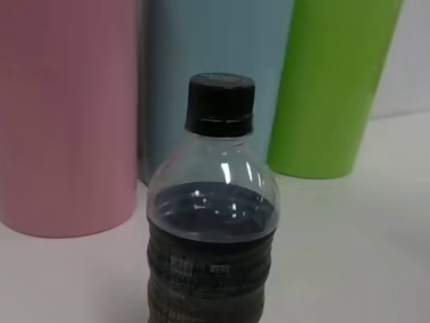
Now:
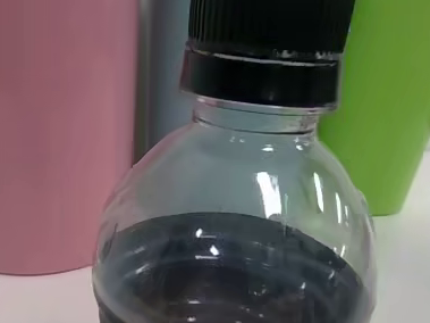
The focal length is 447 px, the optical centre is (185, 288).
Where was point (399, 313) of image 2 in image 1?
[339, 247]
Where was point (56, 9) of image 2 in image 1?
[85, 48]
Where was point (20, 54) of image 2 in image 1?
[62, 80]
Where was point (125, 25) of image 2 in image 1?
[129, 51]
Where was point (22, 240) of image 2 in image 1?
[63, 211]
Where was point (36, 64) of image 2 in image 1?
[72, 86]
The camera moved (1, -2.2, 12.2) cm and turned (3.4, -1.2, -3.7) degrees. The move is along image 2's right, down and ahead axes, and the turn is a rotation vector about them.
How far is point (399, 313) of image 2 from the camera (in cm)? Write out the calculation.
Same point in image 1: (339, 247)
Lens distortion: small
Without the rotation = (339, 247) rotated by (-3.4, 1.2, 3.7) degrees = (351, 284)
Disparity in x = 351 - 399 = -48 px
Pixels from centre = 351 - 185 = 166 px
Depth = (focal length · move right - pixels from centre · move ahead) / disparity = (447 · 1 - 166 · 12.2) / (-48) = (447 - 2025.2) / (-48) = -1578.2 / (-48) = 32.9 cm
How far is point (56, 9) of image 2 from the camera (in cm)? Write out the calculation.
Same point in image 1: (85, 48)
Lens distortion: small
Without the rotation = (85, 48) rotated by (-3.4, 1.2, 3.7) degrees = (112, 77)
Disparity in y = 77 - 9 = 68 px
Pixels from centre = 77 - 288 = -211 px
Depth = (focal length · move down - pixels from centre · move ahead) / disparity = (447 · (-2.2) - (-211) · 12.2) / 68 = (-983.4 - (-2574.2)) / 68 = 1590.8 / 68 = 23.4 cm
